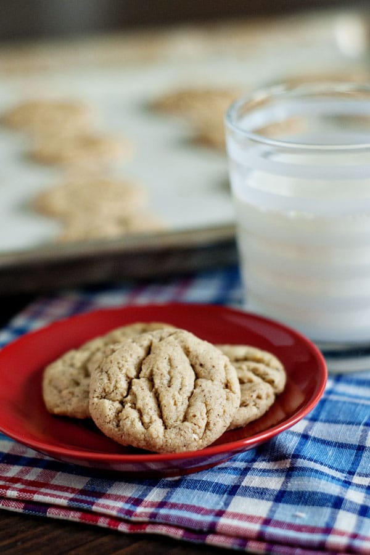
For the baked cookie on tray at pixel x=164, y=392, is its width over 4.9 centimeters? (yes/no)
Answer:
yes
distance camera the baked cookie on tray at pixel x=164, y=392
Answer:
The camera is 0.480 meters from the baked cookie on tray at pixel x=164, y=392.
